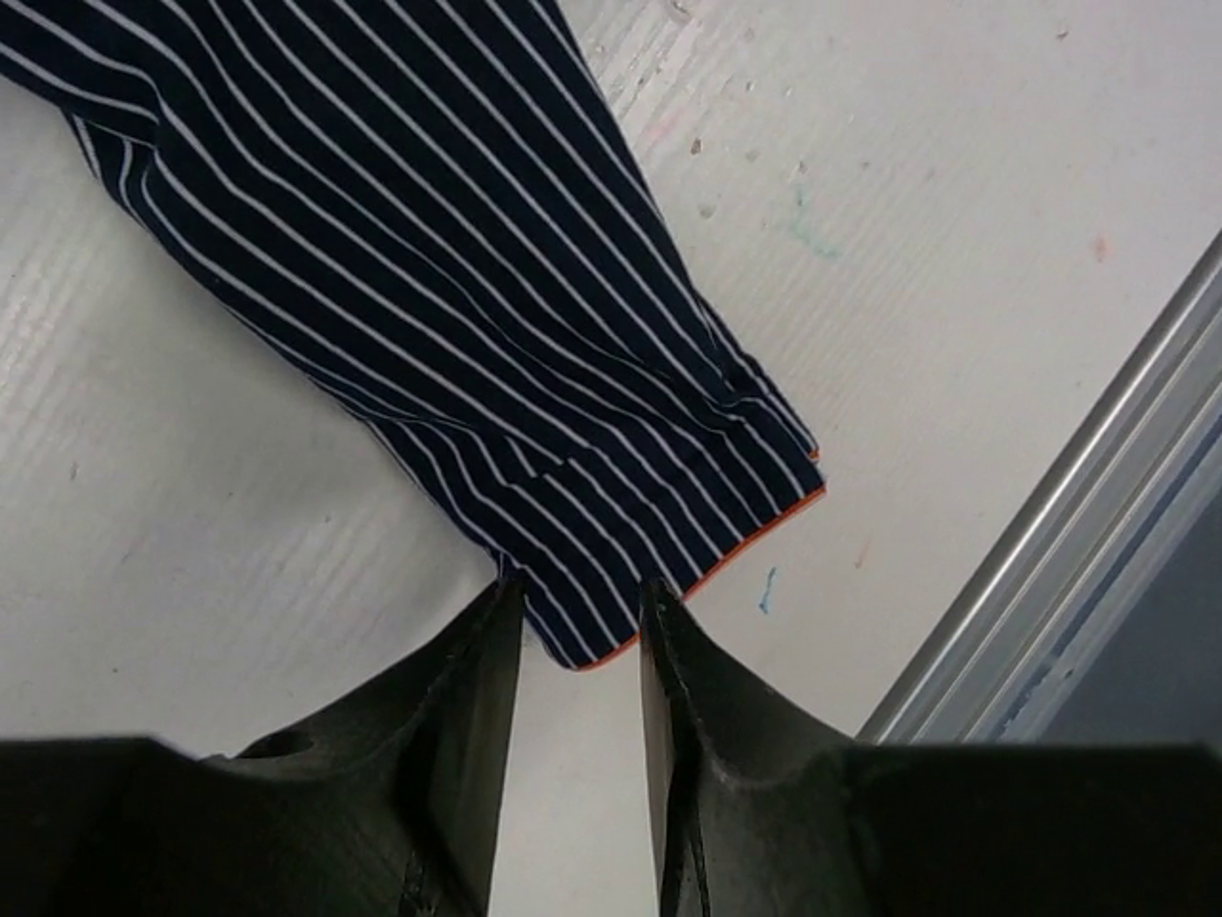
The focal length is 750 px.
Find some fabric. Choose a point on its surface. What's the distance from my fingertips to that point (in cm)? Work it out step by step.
Where the fingertips would meet: pixel (582, 588), depth ~ 14.8 cm
Fabric: pixel (401, 186), depth ~ 14.3 cm
Ahead = object depth - fingertip depth = 14.3 - 14.8 = -0.5 cm
Right of the fingertips ~ -3.5 cm
Down from the fingertips ~ -7.8 cm
Total distance = sqrt(ahead**2 + right**2 + down**2) = sqrt((-0.5)**2 + (-3.5)**2 + (-7.8)**2) = 8.6 cm
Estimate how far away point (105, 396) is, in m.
0.146
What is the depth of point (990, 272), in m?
0.231
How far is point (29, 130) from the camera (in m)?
0.129
